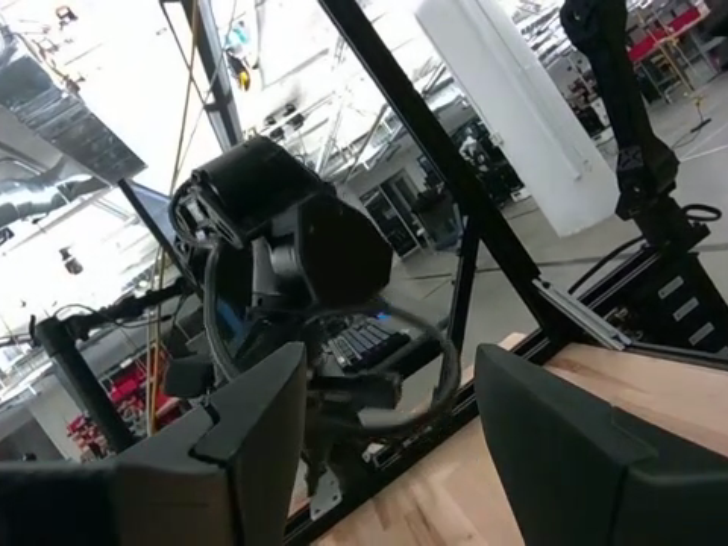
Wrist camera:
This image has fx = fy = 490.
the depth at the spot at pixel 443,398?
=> Roughly 700 mm from the viewpoint.
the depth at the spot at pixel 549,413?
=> Roughly 74 mm from the viewpoint.
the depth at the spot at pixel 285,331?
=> Roughly 320 mm from the viewpoint.
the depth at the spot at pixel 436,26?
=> Roughly 3606 mm from the viewpoint.
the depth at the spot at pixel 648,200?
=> Roughly 749 mm from the viewpoint.
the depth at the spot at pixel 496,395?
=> Roughly 94 mm from the viewpoint.
